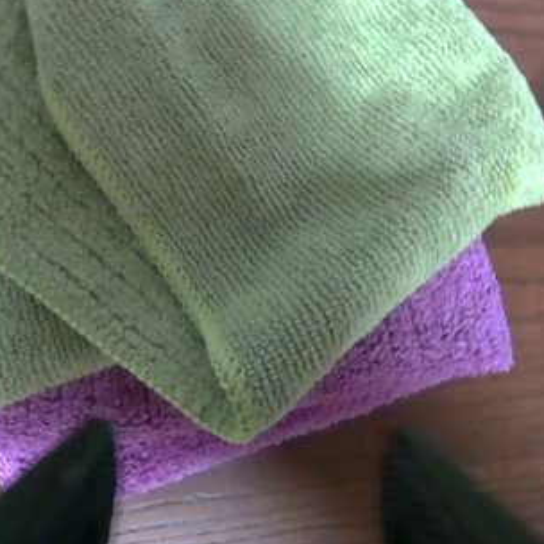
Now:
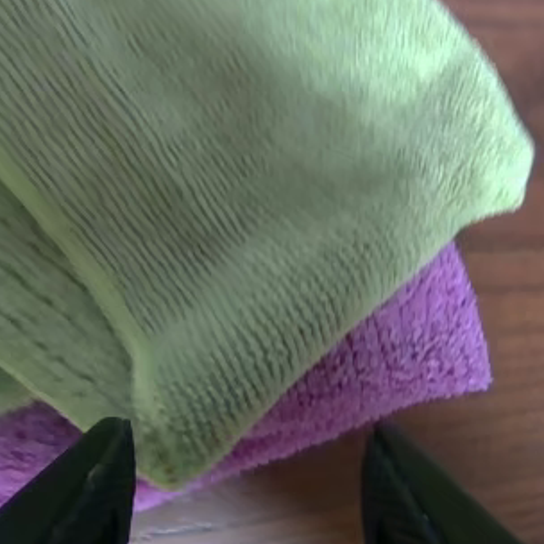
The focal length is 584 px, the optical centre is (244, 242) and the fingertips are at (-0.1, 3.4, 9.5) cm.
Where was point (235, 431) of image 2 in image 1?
[299, 390]
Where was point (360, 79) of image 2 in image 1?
[403, 84]
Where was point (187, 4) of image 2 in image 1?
[250, 14]
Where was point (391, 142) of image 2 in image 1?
[432, 140]
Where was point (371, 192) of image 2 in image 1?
[415, 184]
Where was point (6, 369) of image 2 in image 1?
[86, 337]
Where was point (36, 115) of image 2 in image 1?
[119, 111]
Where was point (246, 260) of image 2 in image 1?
[301, 243]
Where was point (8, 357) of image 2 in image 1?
[88, 326]
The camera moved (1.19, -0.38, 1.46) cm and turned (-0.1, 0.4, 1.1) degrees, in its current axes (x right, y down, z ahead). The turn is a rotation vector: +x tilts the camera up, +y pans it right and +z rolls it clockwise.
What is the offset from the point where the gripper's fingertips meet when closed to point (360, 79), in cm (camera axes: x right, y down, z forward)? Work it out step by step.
Match in image 1: (403, 84)
Lens distortion: small
With the camera's turn undone = (403, 84) rotated by (0.1, -0.4, -1.1) degrees = (396, 80)
Shift in x = 396 - 360 = 36 px
Pixels from centre = 396 - 244 = 152 px
Depth = (focal length × move right - pixels from centre × move ahead) / shift = (584 × 1.19 - 152 × 1.46) / 36 = (694.96 - 221.92) / 36 = 473.04 / 36 = 13.1 cm
Right of the camera = (x - centre x) × depth / focal length = (360 - 244) × 13.1 / 584 = 2.6 cm
Down from the camera = (y - centre y) × depth / focal length = (79 - 242) × 13.1 / 584 = -3.7 cm
From the fingertips = (right, down, depth) - fingertips = (2.6, -3.7, 13.1) - (-0.1, 3.4, 9.5) = (2.7, -7.1, 3.6) cm
Between the fingers? no
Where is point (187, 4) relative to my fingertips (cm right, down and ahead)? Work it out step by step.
Match in image 1: (250, 14)
Lens distortion: small
With the camera's turn undone = (250, 14) rotated by (0.1, -0.4, -1.1) degrees = (242, 13)
Shift in x = 242 - 187 = 55 px
Pixels from centre = 242 - 244 = -2 px
Depth = (focal length × move right - pixels from centre × move ahead) / shift = (584 × 1.19 - (-2) × 1.46) / 55 = (694.96 - (-2.92)) / 55 = 697.88 / 55 = 12.7 cm
Right of the camera = (x - centre x) × depth / focal length = (187 - 244) × 12.7 / 584 = -1.2 cm
Down from the camera = (y - centre y) × depth / focal length = (4 - 242) × 12.7 / 584 = -5.2 cm
From the fingertips = (right, down, depth) - fingertips = (-1.2, -5.2, 12.7) - (-0.1, 3.4, 9.5) = (-1.1, -8.6, 3.2) cm
Between the fingers? no
